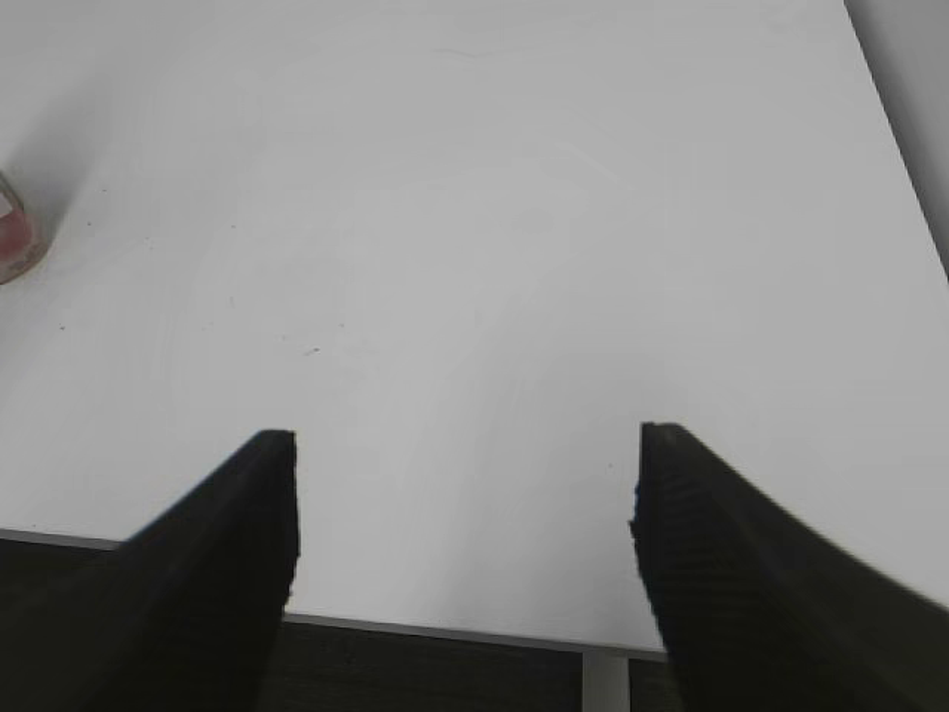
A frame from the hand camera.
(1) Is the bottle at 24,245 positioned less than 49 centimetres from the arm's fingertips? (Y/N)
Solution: Y
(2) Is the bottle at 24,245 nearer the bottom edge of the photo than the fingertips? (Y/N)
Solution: N
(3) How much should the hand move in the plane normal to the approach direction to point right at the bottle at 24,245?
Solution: left: 23.8 centimetres and down: 5.1 centimetres
